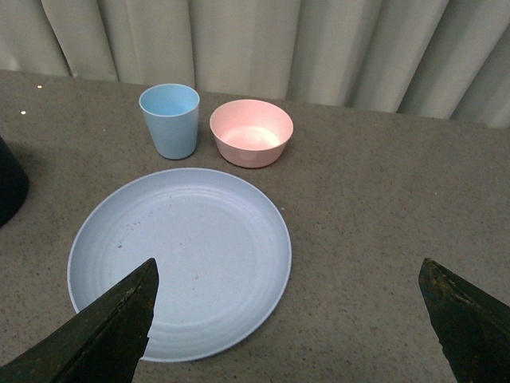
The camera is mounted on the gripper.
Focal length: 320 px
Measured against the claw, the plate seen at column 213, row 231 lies left.
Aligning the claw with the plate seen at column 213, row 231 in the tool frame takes 2.3 inches to the left and 6.0 inches down.
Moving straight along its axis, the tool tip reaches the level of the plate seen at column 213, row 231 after 8.8 inches.
